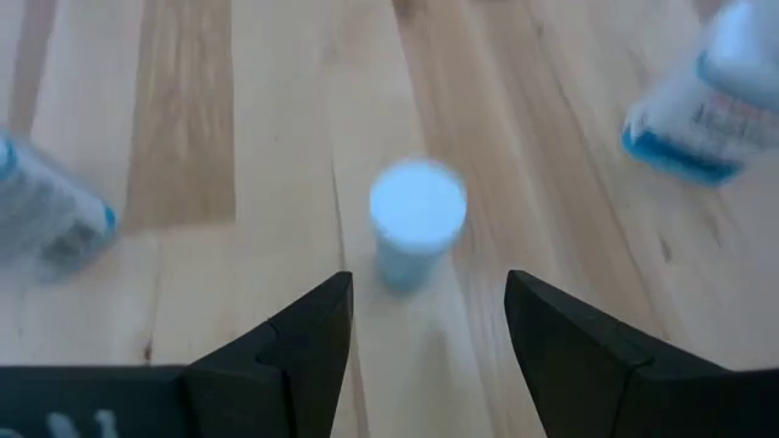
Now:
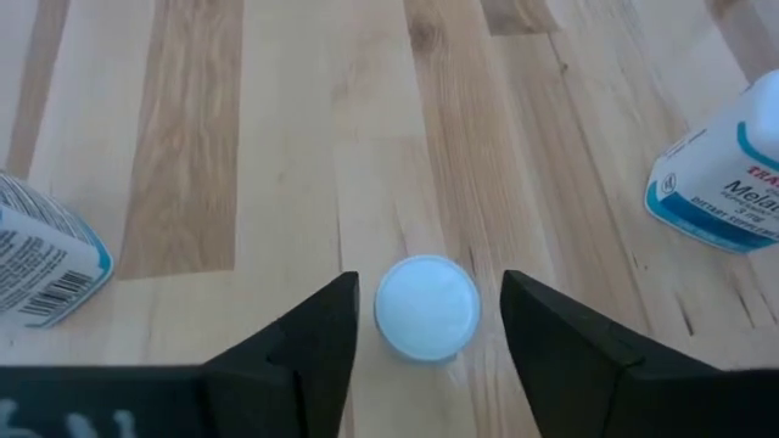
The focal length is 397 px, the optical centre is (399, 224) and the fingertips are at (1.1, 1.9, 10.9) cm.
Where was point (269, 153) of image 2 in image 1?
[264, 115]
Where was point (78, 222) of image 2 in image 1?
[82, 184]
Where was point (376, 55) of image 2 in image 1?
[361, 18]
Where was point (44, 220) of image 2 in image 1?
[52, 169]
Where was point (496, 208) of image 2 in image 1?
[483, 158]
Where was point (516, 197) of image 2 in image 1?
[502, 147]
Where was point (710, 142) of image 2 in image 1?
[675, 78]
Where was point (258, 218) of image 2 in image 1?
[256, 174]
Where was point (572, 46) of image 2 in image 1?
[546, 7]
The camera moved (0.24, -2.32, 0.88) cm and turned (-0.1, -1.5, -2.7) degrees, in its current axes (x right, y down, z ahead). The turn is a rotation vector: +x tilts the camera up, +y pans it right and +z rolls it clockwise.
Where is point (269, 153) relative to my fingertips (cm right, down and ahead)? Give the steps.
Same point in image 1: (264, 115)
Lens distortion: small
Corrected for the turn = (264, 115) rotated by (0.1, 1.5, 2.7) degrees = (281, 109)
Parallax in y = 109 − 153 = -44 px
Pixels from centre = 109 − 224 = -115 px
Depth = (focal length × move down − pixels from centre × move ahead) ÷ parallax = (397 × (-2.32) − (-115) × 0.88) ÷ (-44) = (-921.04 − (-101.2)) ÷ (-44) = -819.84 ÷ (-44) = 18.6 cm
Right of the camera = (x − centre x) × depth ÷ focal length = (269 − 399) × 18.6 ÷ 397 = -6.1 cm
Down from the camera = (y − centre y) × depth ÷ focal length = (153 − 224) × 18.6 ÷ 397 = -3.3 cm
Offset = (right, down, depth) − fingertips = (-6.1, -3.3, 18.6) − (1.1, 1.9, 10.9) = (-7.2, -5.2, 7.7) cm
Between the fingers? no
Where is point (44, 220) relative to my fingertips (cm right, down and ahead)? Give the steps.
Same point in image 1: (52, 169)
Lens distortion: small
Corrected for the turn = (52, 169) rotated by (0.1, 1.5, 2.7) degrees = (73, 154)
Parallax in y = 154 − 220 = -66 px
Pixels from centre = 154 − 224 = -70 px
Depth = (focal length × move down − pixels from centre × move ahead) ÷ parallax = (397 × (-2.32) − (-70) × 0.88) ÷ (-66) = (-921.04 − (-61.6)) ÷ (-66) = -859.44 ÷ (-66) = 13.0 cm
Right of the camera ≈ -11.8 cm
Down from the camera ≈ -0.1 cm
Offset = (right, down, depth) − fingertips = (-11.8, -0.1, 13.0) − (1.1, 1.9, 10.9) = (-12.9, -2.0, 2.1) cm
Between the fingers? no
